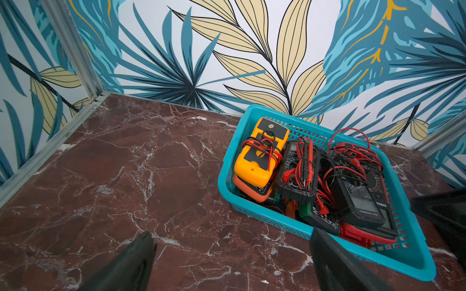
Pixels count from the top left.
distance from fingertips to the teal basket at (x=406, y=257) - 36 centimetres
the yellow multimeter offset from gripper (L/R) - right 3 centimetres
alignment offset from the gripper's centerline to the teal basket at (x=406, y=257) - right 29 centimetres and down 19 centimetres
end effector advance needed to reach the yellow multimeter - 16 centimetres
